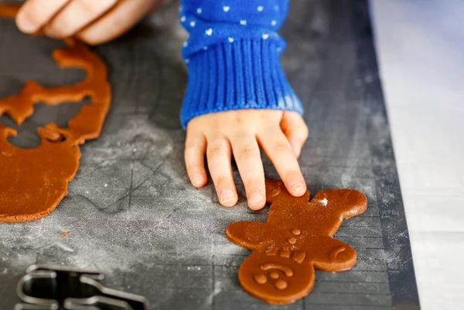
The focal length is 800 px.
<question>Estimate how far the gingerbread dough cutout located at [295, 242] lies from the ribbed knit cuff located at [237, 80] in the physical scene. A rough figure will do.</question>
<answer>0.12 meters</answer>
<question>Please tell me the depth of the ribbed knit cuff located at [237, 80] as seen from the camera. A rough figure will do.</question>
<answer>0.51 meters</answer>
